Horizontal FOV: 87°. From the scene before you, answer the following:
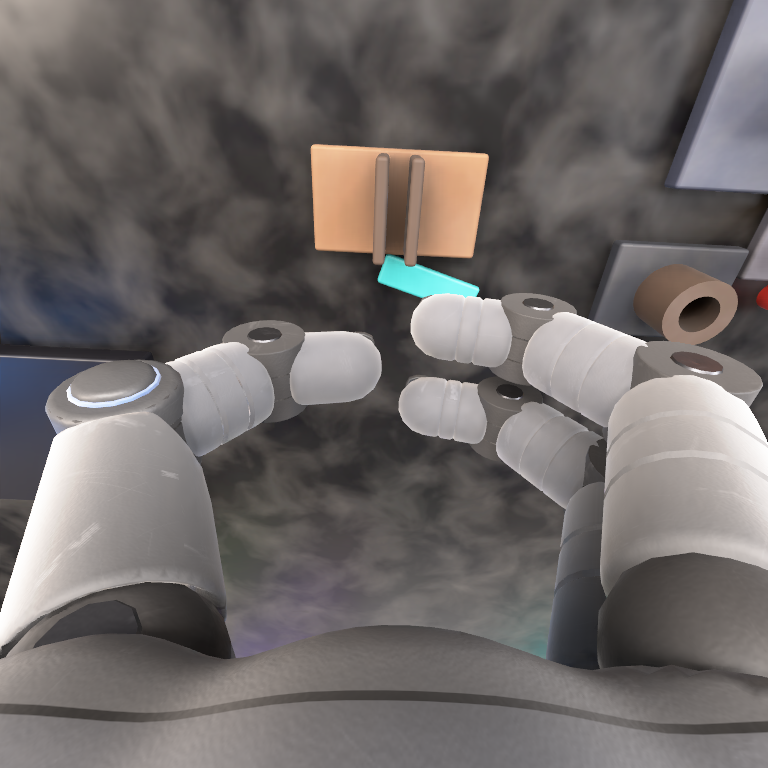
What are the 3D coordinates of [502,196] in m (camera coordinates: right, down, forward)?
(0.064, -0.102, 0.217)

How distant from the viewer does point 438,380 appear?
13.7 centimetres

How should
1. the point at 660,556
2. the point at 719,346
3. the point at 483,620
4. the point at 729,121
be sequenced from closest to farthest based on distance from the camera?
1. the point at 660,556
2. the point at 729,121
3. the point at 719,346
4. the point at 483,620

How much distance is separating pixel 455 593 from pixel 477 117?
41.6 cm

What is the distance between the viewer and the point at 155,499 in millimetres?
66

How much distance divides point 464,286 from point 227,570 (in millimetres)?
363

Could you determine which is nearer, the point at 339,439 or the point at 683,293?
the point at 683,293

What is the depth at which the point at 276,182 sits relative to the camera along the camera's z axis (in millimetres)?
215

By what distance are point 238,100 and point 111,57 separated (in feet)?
0.195

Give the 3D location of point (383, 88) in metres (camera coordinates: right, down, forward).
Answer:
(0.000, -0.142, 0.192)

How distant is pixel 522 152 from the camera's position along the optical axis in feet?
0.674

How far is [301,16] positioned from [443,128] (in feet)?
0.260

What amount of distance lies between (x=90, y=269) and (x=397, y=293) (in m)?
0.187

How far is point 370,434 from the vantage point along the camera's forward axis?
1.007ft

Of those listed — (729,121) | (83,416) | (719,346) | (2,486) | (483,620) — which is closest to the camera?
(83,416)

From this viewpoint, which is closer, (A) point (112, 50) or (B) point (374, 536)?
(A) point (112, 50)

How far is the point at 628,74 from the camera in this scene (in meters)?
0.188

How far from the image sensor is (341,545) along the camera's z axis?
1.247ft

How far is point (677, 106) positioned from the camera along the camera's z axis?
7.63 inches

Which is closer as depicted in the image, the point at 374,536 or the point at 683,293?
the point at 683,293

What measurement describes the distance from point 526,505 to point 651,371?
0.291 metres

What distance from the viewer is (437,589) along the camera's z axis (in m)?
0.415

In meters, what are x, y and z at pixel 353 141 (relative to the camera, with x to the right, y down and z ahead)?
(-0.016, -0.124, 0.204)
